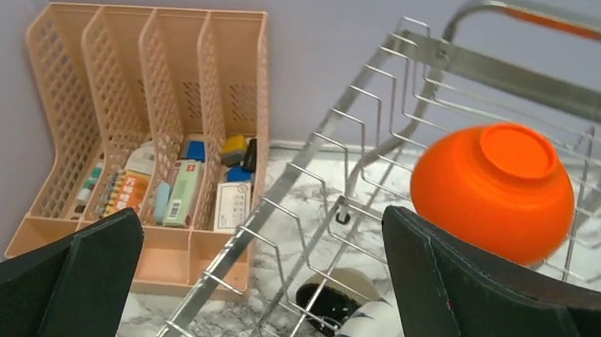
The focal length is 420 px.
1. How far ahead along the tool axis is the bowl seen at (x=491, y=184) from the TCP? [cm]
7.4 centimeters ahead.
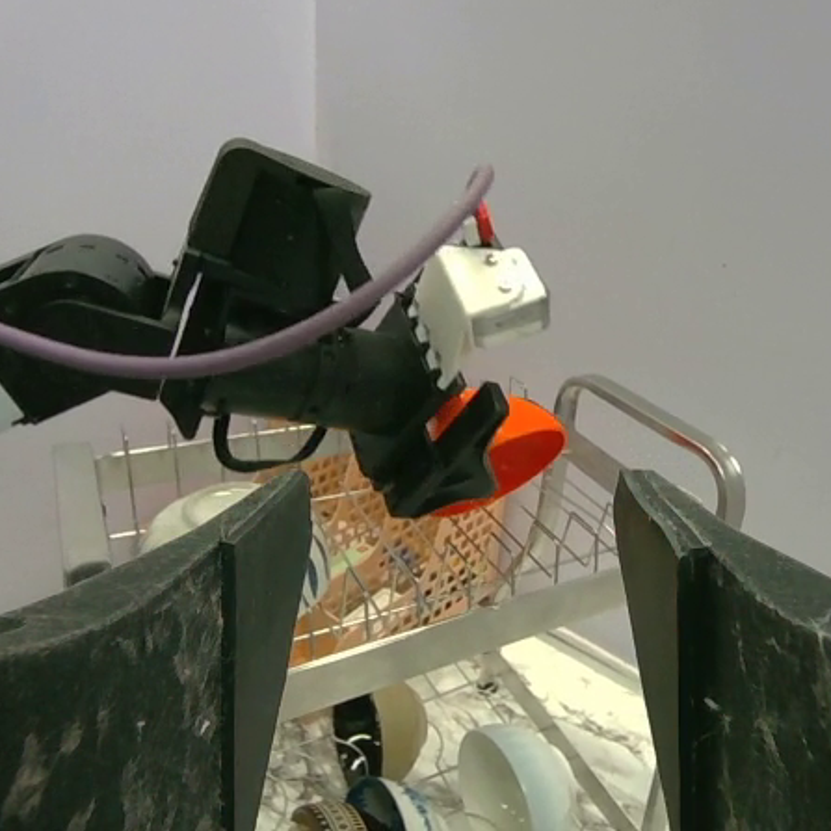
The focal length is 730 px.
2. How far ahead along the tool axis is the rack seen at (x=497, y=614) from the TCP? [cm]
7.4 centimeters ahead.
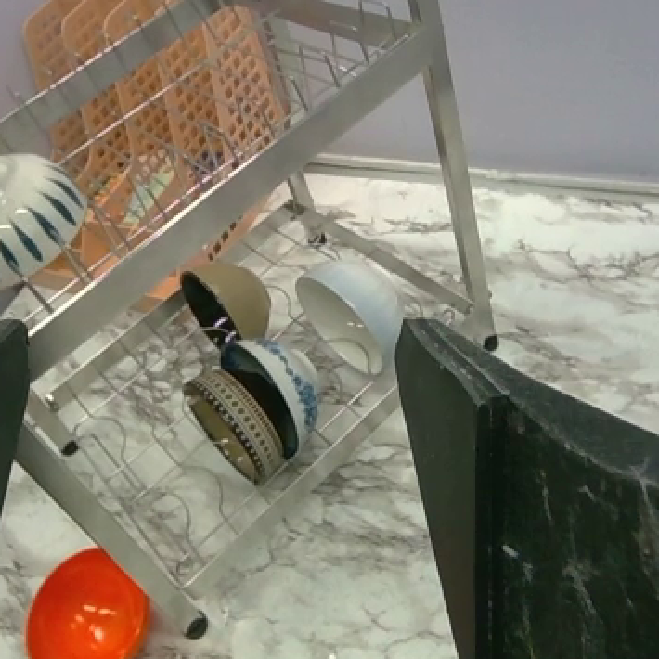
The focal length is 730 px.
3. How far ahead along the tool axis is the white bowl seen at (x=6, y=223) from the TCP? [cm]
22.5 centimeters ahead.
